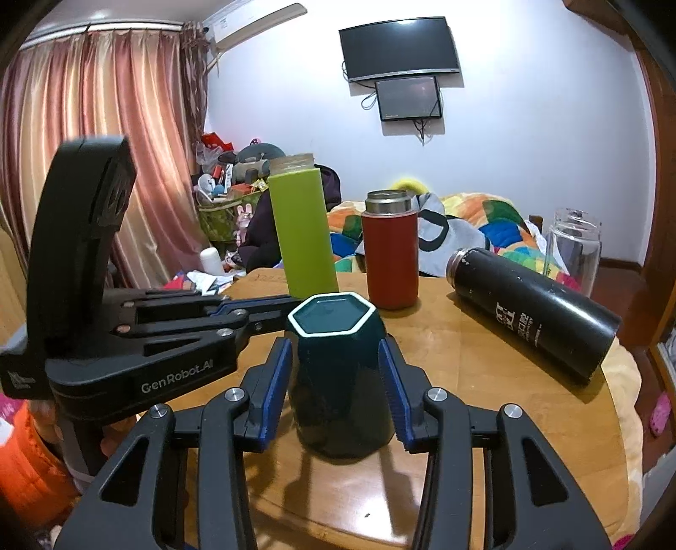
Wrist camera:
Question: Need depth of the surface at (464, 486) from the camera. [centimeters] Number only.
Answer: 4.0

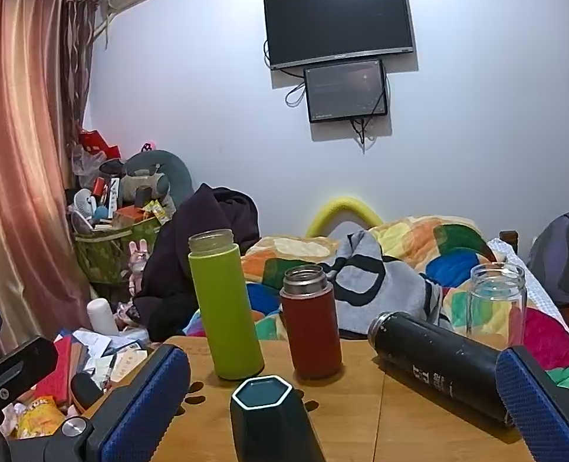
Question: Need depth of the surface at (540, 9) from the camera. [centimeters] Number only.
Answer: 131.4

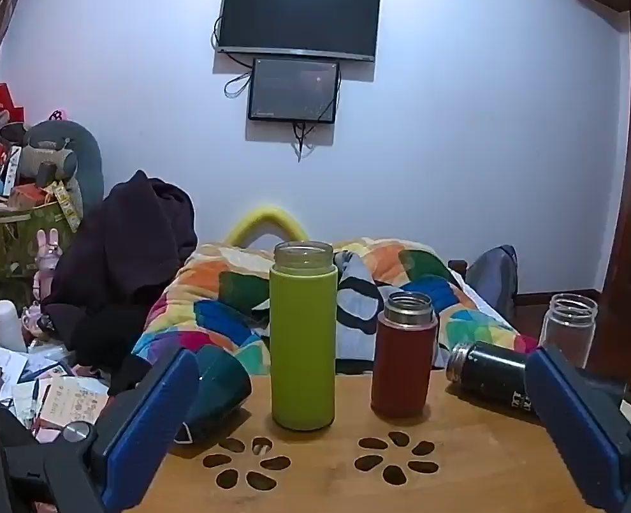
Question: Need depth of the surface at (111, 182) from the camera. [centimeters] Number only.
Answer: 176.1

